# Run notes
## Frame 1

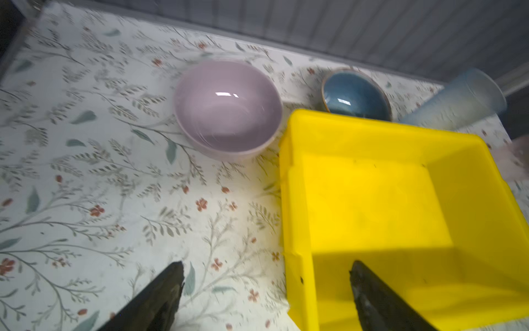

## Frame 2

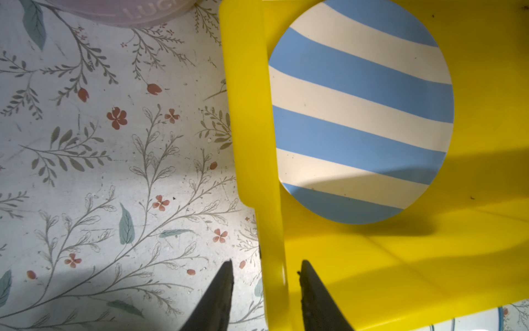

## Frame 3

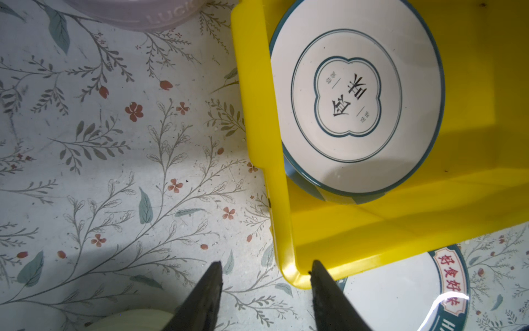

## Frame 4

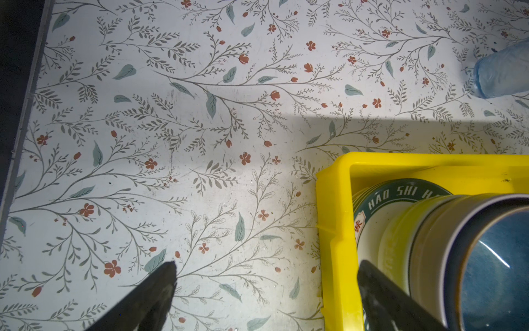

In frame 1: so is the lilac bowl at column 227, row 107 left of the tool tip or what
Yes.
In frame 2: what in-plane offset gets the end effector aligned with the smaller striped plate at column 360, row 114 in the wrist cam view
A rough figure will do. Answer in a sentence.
The offset is 9 centimetres to the right and 5 centimetres up.
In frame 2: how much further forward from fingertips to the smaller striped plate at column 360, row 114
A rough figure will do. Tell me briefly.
Roughly 12 centimetres ahead of the tips.
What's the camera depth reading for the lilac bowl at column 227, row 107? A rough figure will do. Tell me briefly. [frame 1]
Maybe 34 centimetres.
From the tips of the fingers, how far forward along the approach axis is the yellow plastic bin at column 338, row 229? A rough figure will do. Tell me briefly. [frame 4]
Around 7 centimetres to go.
